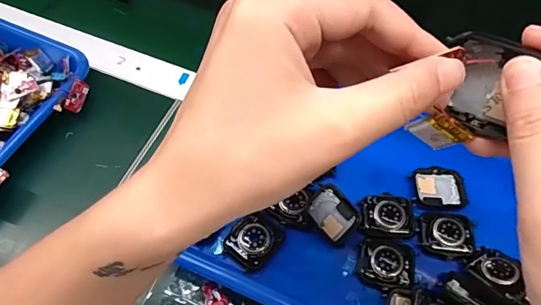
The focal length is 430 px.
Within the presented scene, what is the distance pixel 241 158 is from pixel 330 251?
0.740ft

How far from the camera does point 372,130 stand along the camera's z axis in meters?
0.144

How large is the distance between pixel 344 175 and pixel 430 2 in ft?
2.893

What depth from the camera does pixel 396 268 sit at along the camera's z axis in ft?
1.069

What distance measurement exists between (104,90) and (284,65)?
13.36 inches

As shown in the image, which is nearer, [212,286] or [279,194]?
[279,194]

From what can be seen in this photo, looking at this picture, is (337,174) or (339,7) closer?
(339,7)

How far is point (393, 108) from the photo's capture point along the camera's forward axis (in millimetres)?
145

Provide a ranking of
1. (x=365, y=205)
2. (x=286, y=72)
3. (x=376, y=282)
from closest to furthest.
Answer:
(x=286, y=72) → (x=376, y=282) → (x=365, y=205)

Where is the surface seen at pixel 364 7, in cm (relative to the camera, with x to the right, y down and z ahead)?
(3.2, -5.0, 15.0)

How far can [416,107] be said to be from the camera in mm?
149

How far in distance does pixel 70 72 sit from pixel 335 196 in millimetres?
274

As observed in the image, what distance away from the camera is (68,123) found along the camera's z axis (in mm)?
410

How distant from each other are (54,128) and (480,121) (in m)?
0.361

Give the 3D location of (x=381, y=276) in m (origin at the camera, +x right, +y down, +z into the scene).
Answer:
(0.082, 0.091, 0.319)

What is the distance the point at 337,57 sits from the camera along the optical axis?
17.3cm

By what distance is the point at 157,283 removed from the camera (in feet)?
1.070

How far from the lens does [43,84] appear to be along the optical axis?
0.405 metres

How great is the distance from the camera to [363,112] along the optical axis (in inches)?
5.57

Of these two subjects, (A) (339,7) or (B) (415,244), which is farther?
(B) (415,244)

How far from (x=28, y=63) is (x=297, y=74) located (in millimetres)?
390

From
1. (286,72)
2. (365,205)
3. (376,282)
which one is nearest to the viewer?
(286,72)

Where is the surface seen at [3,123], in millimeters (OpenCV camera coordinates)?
(-233, -26, 380)
